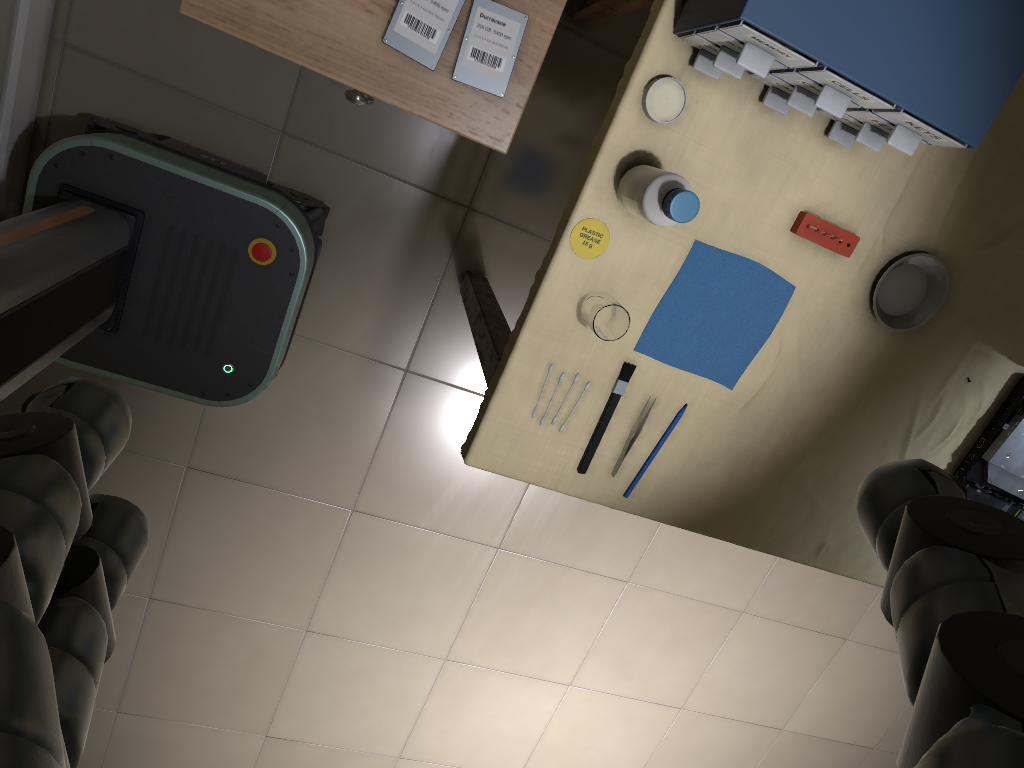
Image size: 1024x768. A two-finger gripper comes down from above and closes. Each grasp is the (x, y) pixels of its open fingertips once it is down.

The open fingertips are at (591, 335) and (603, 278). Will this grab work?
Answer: No

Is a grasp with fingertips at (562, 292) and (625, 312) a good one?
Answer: No

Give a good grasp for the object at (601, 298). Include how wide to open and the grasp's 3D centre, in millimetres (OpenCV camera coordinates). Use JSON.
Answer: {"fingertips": [[571, 322], [619, 285]], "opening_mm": 68, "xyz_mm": [94, -90, 770]}

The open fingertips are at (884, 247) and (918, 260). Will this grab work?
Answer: No

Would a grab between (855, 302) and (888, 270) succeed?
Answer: No

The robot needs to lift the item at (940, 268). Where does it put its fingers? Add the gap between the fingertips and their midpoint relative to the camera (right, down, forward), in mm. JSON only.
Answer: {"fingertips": [[919, 279], [938, 251]], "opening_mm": 38, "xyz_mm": [512, -146, 837]}

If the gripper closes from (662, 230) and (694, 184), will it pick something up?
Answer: Yes

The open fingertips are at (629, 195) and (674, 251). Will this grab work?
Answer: No

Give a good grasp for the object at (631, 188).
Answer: [[648, 239], [684, 158]]

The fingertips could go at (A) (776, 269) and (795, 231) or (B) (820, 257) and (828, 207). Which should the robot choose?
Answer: B

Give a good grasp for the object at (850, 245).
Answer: [[813, 252], [834, 214]]

